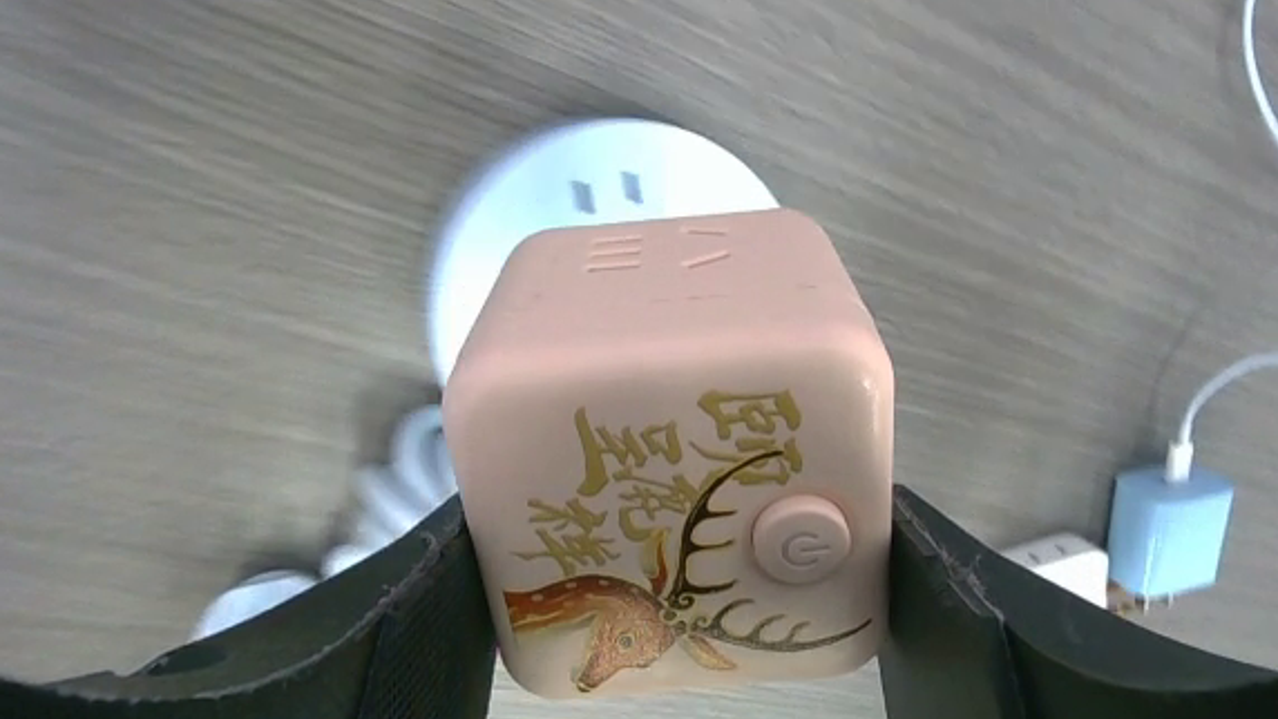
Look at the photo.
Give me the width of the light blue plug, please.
About 4.3 centimeters.
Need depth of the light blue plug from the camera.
About 33.1 centimeters.
